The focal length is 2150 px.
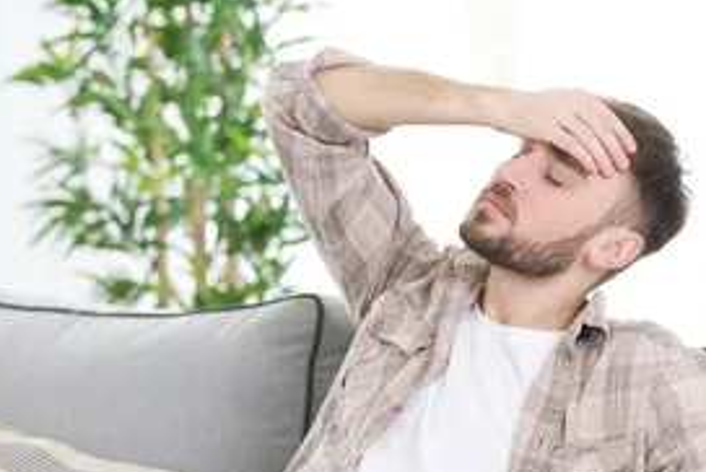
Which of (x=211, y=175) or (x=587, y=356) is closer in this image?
(x=587, y=356)

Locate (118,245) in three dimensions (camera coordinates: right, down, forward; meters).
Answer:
(-0.47, 0.02, 4.33)

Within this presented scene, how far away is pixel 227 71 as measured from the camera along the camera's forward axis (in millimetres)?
4210

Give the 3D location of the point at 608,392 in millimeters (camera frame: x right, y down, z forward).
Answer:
(276, 170, 2312)

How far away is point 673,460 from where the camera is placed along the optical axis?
2.23 meters

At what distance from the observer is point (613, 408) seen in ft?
7.55

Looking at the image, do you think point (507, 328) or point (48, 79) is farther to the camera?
point (48, 79)

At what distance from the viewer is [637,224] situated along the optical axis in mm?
2423

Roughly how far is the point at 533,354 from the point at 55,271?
2.95 metres

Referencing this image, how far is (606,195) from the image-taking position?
2.40 metres

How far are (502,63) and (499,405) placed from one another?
304 centimetres

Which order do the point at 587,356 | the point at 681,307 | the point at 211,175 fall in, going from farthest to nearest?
the point at 681,307 → the point at 211,175 → the point at 587,356

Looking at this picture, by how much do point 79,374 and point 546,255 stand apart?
76 centimetres

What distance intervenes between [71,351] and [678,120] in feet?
8.46

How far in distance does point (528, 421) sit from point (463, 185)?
3.13m

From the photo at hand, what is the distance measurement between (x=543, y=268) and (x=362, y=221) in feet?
0.84

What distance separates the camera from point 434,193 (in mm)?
5446

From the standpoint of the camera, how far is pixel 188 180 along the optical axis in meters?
4.25

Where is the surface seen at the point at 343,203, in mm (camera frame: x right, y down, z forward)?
(-10, -38, 2540)

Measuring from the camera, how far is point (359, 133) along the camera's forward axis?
251 centimetres

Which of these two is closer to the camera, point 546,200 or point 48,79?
point 546,200

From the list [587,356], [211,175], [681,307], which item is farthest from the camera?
[681,307]

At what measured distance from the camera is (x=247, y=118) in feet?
13.9
